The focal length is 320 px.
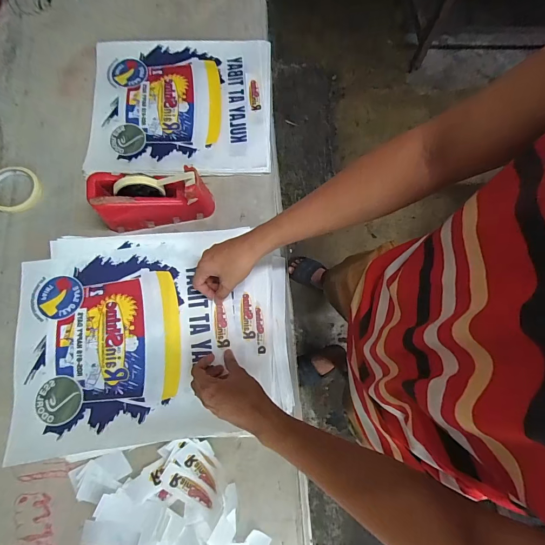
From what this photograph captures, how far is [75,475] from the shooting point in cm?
53.2

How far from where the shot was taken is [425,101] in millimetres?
1691

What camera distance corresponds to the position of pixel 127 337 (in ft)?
1.805

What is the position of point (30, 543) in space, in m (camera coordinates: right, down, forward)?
(-0.379, 0.424, 0.506)

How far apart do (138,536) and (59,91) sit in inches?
35.53

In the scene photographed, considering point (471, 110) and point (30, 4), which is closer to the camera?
point (471, 110)

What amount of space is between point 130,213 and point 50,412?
35.3 cm

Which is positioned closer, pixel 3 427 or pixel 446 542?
pixel 446 542

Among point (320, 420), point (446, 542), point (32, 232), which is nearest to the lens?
point (446, 542)

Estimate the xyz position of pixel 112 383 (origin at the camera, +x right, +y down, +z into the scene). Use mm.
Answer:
(-264, 183, 532)

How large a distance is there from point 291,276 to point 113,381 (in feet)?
3.175

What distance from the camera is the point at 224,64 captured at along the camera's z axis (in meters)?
0.750

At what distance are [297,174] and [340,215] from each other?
122.7 cm

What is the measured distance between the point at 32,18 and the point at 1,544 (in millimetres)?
1113

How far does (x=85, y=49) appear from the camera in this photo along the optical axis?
0.753m

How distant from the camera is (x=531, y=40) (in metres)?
1.652

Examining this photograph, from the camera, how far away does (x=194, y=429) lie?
20.09 inches

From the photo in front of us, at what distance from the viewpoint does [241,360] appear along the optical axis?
1.794ft

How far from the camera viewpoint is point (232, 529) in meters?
0.518

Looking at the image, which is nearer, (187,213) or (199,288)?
(199,288)

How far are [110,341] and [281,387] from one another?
302 millimetres

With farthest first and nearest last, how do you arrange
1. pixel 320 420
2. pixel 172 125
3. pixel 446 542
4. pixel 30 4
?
pixel 320 420 > pixel 30 4 > pixel 172 125 > pixel 446 542

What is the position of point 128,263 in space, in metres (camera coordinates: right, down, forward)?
(-0.259, -0.017, 0.583)
